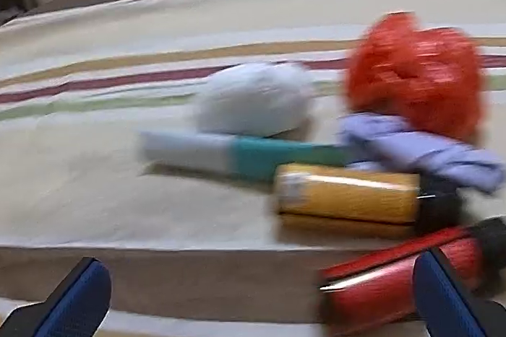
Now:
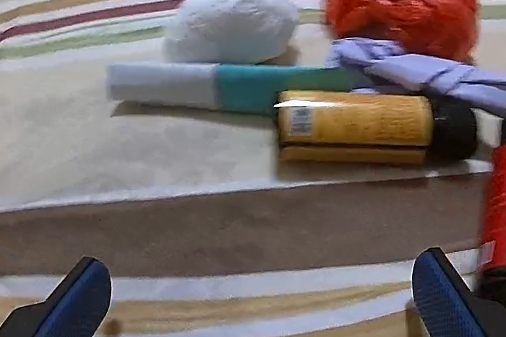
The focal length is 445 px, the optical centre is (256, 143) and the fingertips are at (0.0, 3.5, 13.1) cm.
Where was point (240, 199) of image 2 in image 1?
[239, 257]
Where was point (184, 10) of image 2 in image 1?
[210, 84]
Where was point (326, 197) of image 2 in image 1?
[315, 261]
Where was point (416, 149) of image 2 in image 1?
[399, 225]
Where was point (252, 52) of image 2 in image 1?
[266, 125]
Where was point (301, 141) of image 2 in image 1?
[294, 211]
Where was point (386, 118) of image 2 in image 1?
[373, 195]
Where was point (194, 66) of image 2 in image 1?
[212, 137]
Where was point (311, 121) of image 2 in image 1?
[303, 195]
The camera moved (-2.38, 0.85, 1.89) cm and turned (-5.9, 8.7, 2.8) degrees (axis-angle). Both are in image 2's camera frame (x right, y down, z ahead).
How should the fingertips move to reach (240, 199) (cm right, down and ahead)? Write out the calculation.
In image 1: (239, 257)
Lens distortion: small
Without the rotation = (239, 257) rotated by (5.9, -8.7, -2.8) degrees = (176, 213)
Shift in x = 176 - 240 = -64 px
Pixels from centre = 176 - 256 = -80 px
Depth = (focal length × move right - pixels from centre × move ahead) / shift = (445 × (-2.38) - (-80) × 1.89) / (-64) = (-1059.1 - (-151.2)) / (-64) = -907.9 / (-64) = 14.2 cm
Right of the camera = (x - centre x) × depth / focal length = (240 - 256) × 14.2 / 445 = -0.5 cm
Down from the camera = (y - centre y) × depth / focal length = (199 - 143) × 14.2 / 445 = 1.8 cm
From the fingertips = (right, down, depth) - fingertips = (-0.5, 1.8, 14.2) - (0.0, 3.5, 13.1) = (-0.5, -1.7, 1.1) cm
Would the fingertips close on that exact spot? no
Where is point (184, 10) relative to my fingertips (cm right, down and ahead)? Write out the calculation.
In image 1: (210, 84)
Lens distortion: small
Without the rotation = (210, 84) rotated by (5.9, -8.7, -2.8) degrees = (134, 38)
Shift in x = 134 - 184 = -50 px
Pixels from centre = 134 - 256 = -122 px
Depth = (focal length × move right - pixels from centre × move ahead) / shift = (445 × (-2.38) - (-122) × 1.89) / (-50) = (-1059.1 - (-230.58)) / (-50) = -828.52 / (-50) = 16.6 cm
Right of the camera ≈ -2.8 cm
Down from the camera ≈ -5.2 cm
From the fingertips = (right, down, depth) - fingertips = (-2.8, -5.2, 16.6) - (0.0, 3.5, 13.1) = (-2.8, -8.7, 3.5) cm
Would the fingertips close on that exact spot? no
